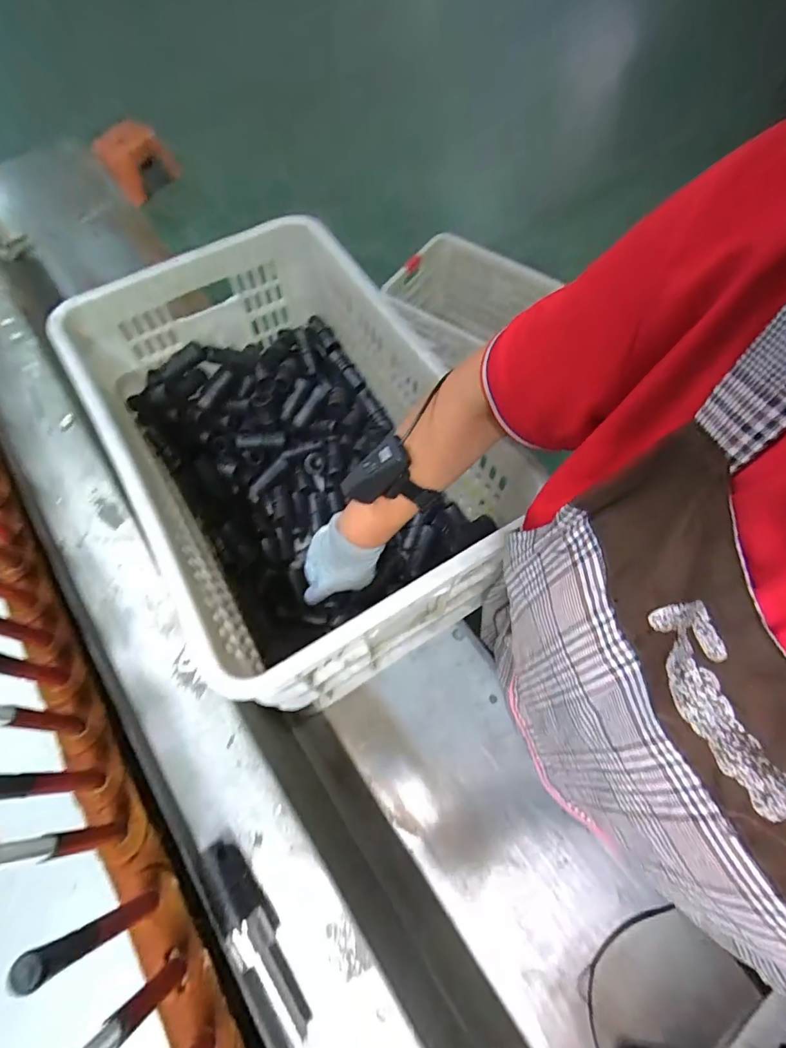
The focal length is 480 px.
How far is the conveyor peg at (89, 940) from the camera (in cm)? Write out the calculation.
Opposite edges: (7, 988), (152, 891)
True size ≈ 11.5 cm
Size in pixels = √((152 − 7)² + (988 − 891)²) = 174 px
Distance = focal length × true size ÷ size in pixels = 480 × 11.5 ÷ 174 = 31.7 cm
